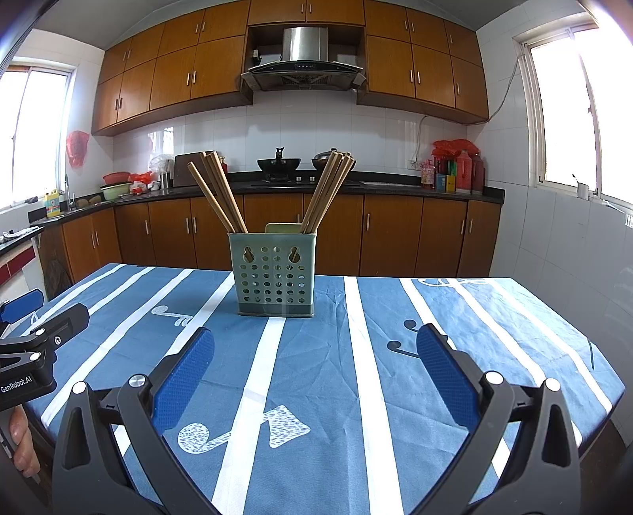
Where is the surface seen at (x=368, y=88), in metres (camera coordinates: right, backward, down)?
(0.372, -1.431, -1.213)

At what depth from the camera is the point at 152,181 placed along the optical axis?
6.013 ft

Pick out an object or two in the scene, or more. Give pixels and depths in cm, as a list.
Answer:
- brown wooden wall cabinets (174, 71): 127.4 cm

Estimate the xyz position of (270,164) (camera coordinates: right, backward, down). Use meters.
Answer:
(-0.316, -1.578, -0.637)

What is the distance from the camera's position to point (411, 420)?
0.671 feet

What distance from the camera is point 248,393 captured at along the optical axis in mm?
241

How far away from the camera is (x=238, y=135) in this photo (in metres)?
1.85

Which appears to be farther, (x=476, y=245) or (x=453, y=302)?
(x=476, y=245)

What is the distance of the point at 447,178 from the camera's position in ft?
5.88

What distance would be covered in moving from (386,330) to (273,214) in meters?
1.27

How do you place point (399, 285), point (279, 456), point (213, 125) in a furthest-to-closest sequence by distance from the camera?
1. point (213, 125)
2. point (399, 285)
3. point (279, 456)

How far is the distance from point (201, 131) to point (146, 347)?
7.003ft

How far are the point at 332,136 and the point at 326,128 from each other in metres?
0.09

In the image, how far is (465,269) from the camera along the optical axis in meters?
1.68

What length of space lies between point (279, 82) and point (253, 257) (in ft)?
5.99

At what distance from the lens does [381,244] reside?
1.60 meters

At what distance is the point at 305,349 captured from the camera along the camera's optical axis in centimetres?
32.5

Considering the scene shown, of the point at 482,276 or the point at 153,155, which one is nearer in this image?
the point at 482,276
